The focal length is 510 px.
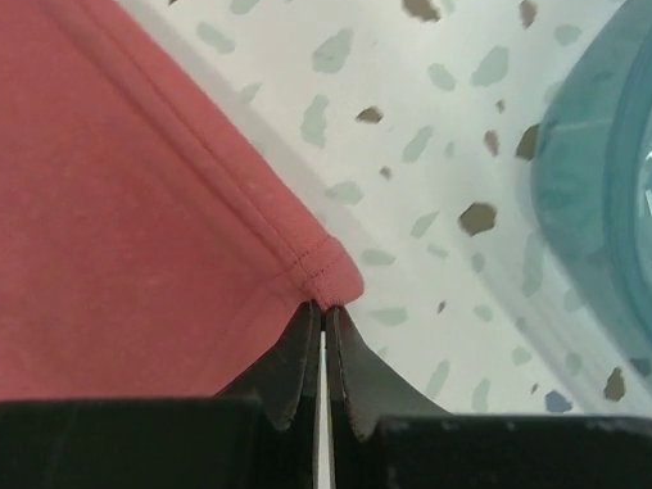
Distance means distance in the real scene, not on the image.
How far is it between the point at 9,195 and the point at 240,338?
0.300 ft

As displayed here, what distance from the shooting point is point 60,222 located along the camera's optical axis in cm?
17.0

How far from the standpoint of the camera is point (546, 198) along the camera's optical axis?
23.2 centimetres

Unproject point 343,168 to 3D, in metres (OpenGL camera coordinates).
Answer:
(0.007, 0.030, -0.199)

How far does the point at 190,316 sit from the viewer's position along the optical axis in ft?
0.606

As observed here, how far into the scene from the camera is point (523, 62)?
21.8 centimetres

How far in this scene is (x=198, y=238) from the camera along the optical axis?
0.180m

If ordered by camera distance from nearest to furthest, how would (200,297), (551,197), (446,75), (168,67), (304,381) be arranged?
(304,381) → (168,67) → (200,297) → (446,75) → (551,197)

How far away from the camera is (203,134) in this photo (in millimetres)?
168

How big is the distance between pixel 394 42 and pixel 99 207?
12.6cm

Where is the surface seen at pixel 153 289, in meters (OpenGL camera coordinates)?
(-0.062, -0.016, -0.180)

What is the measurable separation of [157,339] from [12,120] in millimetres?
87

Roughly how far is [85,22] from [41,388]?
124 millimetres

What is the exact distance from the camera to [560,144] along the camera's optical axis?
22.9cm

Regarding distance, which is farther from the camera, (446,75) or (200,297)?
(446,75)

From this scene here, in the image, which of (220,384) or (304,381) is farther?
(220,384)

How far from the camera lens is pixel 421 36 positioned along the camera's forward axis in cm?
20.2

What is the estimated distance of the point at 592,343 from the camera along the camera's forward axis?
0.256 metres

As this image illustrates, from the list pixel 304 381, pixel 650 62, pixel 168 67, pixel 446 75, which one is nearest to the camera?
pixel 304 381

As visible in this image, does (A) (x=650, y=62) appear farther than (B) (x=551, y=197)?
No

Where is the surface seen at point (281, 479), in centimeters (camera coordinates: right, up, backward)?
(-0.5, -2.5, -5.3)

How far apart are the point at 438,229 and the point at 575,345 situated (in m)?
0.104

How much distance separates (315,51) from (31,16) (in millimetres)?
93
